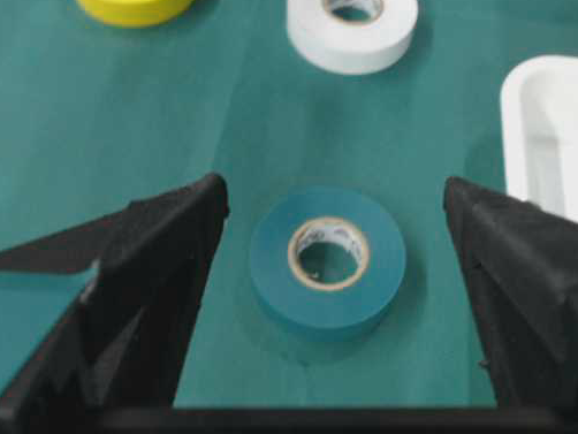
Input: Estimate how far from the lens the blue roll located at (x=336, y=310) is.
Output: 32.7 centimeters
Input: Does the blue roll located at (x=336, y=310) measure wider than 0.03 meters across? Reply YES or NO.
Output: YES
